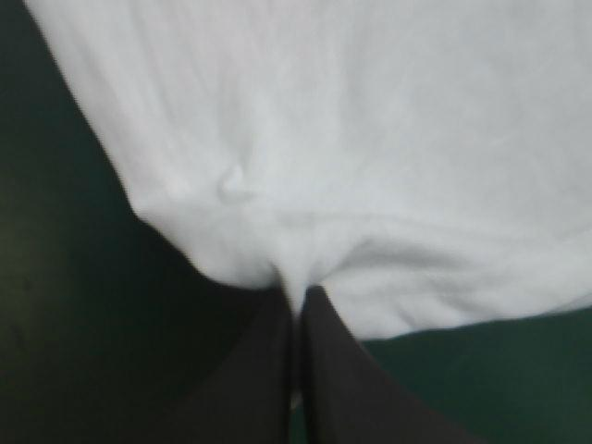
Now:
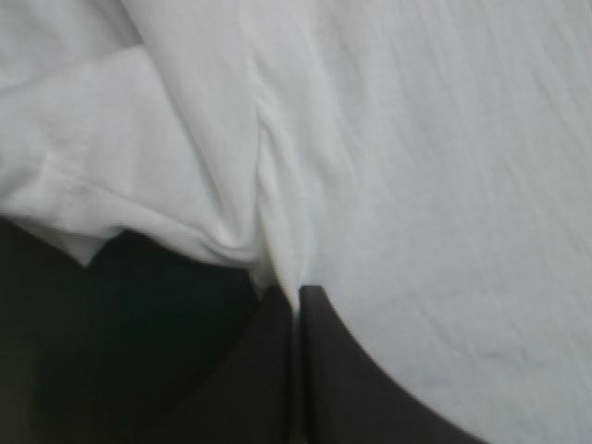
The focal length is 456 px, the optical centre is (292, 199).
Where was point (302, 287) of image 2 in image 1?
moved
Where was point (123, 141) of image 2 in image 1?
out of view
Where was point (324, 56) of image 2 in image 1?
out of view
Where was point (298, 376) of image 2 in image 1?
on the gripper
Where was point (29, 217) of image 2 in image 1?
out of view
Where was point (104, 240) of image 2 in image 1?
out of view
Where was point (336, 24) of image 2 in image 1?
out of view
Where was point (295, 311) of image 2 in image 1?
on the gripper
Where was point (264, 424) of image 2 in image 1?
on the gripper
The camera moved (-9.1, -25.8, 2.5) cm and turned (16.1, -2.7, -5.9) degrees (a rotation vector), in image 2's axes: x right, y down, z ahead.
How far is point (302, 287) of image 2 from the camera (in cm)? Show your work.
Same point in image 1: it moved, so can't triangulate
Depth ≈ 11.6 cm
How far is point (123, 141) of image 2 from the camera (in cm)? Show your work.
Same point in image 1: out of view, so can't triangulate
Depth ≈ 11.5 cm
